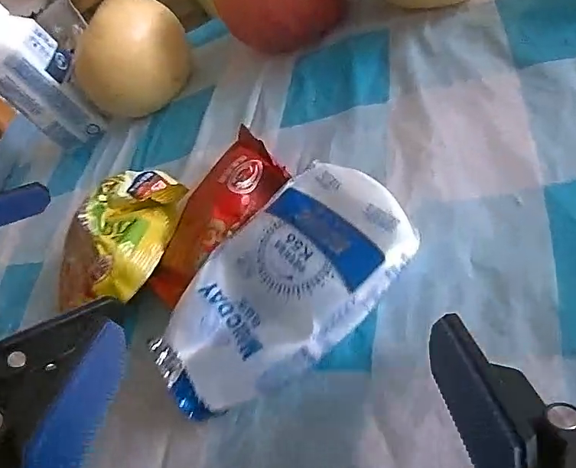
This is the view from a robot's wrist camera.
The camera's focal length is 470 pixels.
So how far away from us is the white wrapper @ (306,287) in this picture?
Somewhere near 5.4 inches.

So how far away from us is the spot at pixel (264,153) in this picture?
Somewhere near 7.2 inches.

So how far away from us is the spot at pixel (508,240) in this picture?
Somewhere near 5.2 inches.

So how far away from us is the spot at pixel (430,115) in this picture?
Somewhere near 6.9 inches.

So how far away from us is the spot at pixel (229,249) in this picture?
Somewhere near 6.3 inches.

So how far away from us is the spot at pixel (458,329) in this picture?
Somewhere near 4.1 inches.

